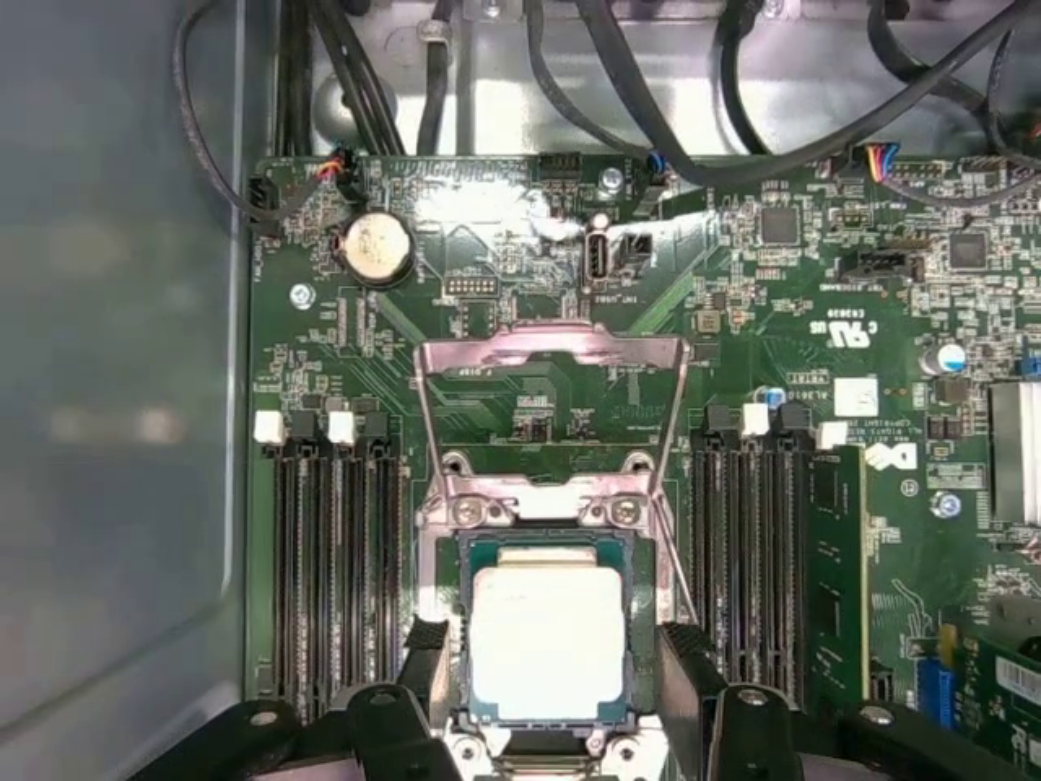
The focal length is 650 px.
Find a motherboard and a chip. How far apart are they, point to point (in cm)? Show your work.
Motherboard: at (706, 407), depth ~ 18.1 cm
Chip: at (778, 228), depth ~ 19.7 cm
Difference in the image plane ~ 6.1 cm
Depth difference = 19.7 - 18.1 = 1.6 cm
Straight-line distance = sqrt(difference in the image plane**2 + depth difference**2) = sqrt(6.1**2 + 1.6**2) = 6.3 cm
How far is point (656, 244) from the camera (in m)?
0.198
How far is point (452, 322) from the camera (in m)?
0.197
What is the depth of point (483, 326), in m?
0.198
